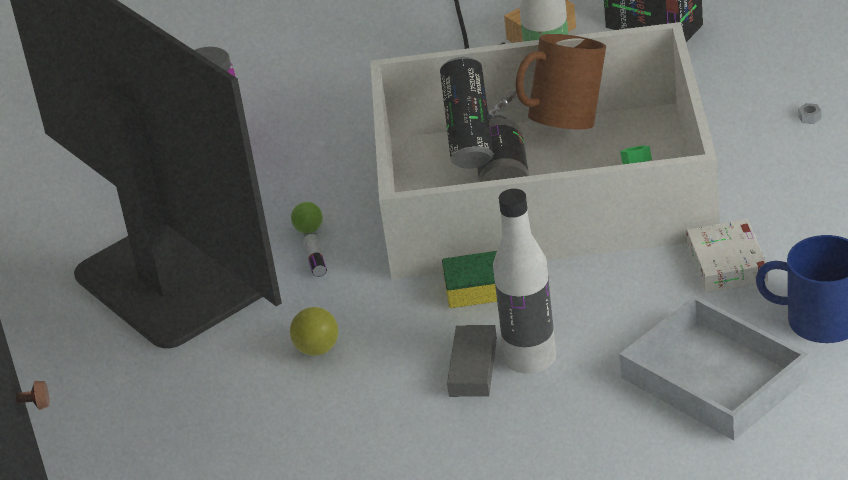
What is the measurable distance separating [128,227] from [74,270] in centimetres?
12.5

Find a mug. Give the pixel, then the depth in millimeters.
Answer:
(563, 82), 2835 millimeters

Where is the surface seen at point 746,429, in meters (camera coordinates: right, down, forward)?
(0.351, 0.206, 2.475)

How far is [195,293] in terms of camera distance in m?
2.76

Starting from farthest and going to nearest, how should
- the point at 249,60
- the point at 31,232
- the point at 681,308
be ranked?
the point at 249,60
the point at 31,232
the point at 681,308

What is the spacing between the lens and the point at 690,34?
3084mm

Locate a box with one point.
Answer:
(472,361)

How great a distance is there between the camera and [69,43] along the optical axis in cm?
268.3

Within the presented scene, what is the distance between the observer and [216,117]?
8.037 feet

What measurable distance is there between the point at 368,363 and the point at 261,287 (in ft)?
0.53

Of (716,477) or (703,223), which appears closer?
(716,477)

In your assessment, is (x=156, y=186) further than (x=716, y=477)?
Yes

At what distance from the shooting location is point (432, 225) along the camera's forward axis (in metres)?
2.71

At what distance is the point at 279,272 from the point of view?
2.79 meters

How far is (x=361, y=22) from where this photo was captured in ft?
10.54

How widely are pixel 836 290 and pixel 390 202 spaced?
531 mm

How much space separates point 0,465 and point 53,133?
0.96 m

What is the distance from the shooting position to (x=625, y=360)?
8.338ft

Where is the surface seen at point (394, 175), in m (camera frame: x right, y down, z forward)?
(-0.038, -0.083, 2.912)
